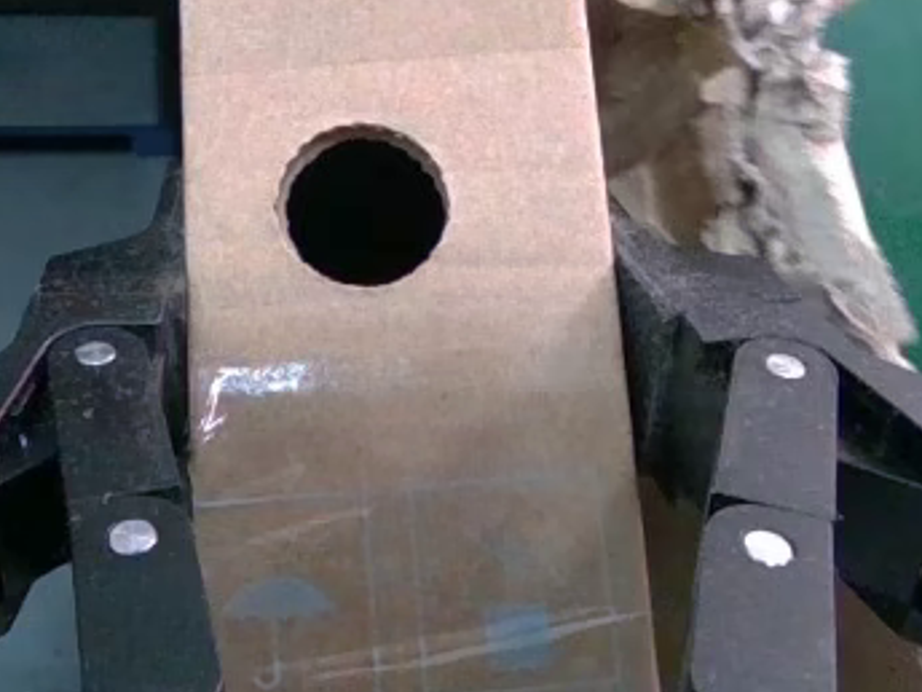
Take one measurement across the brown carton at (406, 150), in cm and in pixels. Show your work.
True span ≈ 4.8 cm
Edges: (186, 171), (597, 132)
Span in pixels = √((597 - 186)² + (171 - 132)²) = 413 px
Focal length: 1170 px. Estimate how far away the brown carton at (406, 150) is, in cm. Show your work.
Depth = focal length × true span / span in pixels = 1170 × 4.8 / 413 = 13.6 cm
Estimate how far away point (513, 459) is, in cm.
12.9
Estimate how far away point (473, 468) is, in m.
0.128
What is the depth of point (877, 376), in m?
0.113
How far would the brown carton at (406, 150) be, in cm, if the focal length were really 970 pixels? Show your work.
Depth = focal length × true span / span in pixels = 970 × 4.8 / 413 = 11.3 cm
